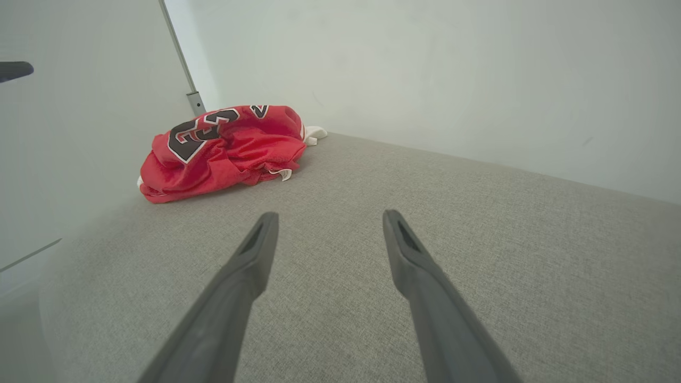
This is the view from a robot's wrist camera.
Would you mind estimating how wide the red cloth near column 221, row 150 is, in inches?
It measures about 3.9 in.
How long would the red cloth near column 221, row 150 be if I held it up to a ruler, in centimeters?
I'd guess 23.2 cm.
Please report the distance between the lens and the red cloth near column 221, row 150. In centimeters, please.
Close to 34.3 cm.
